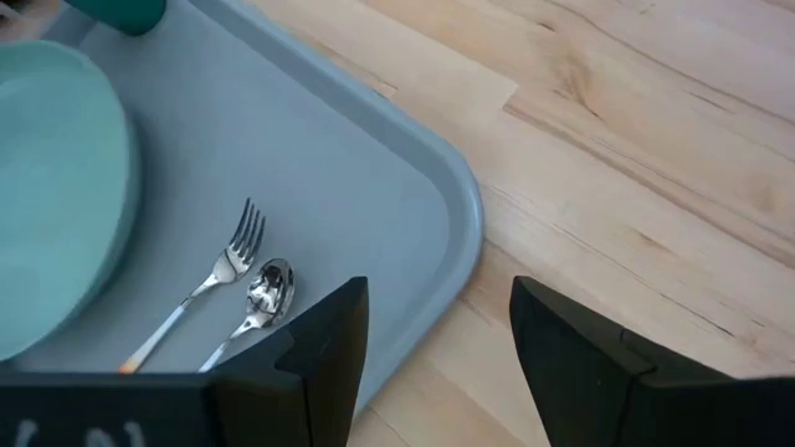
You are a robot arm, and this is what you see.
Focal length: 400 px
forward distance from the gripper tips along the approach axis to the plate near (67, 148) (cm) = 27.1
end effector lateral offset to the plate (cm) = left by 31.9
